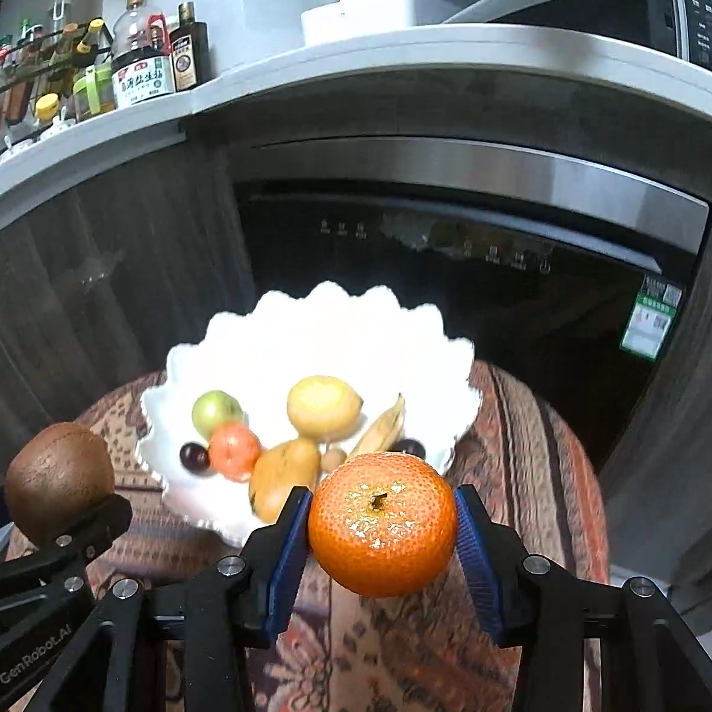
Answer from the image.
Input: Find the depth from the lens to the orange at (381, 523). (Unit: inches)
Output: 3.8
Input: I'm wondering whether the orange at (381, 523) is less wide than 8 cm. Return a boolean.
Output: True
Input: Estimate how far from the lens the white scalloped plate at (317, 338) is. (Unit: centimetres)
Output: 38.2
